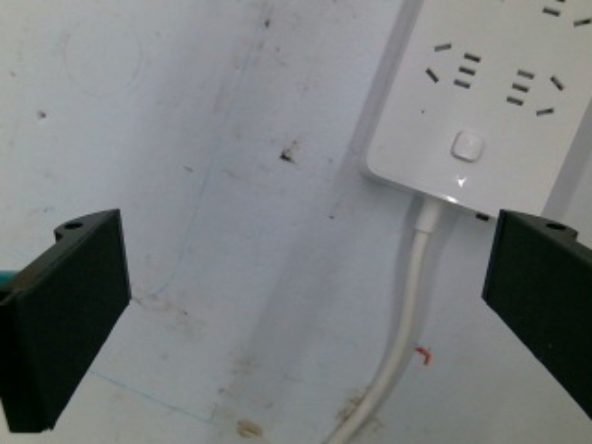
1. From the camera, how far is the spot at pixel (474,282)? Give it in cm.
22.7 centimetres from the camera.
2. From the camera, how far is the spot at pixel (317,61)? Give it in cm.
22.5 centimetres from the camera.
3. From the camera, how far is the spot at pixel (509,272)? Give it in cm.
10.0 centimetres from the camera.
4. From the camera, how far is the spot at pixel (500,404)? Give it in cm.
23.0 centimetres from the camera.
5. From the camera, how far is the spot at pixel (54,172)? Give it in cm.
24.0 centimetres from the camera.
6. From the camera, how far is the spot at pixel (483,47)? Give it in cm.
19.2 centimetres from the camera.
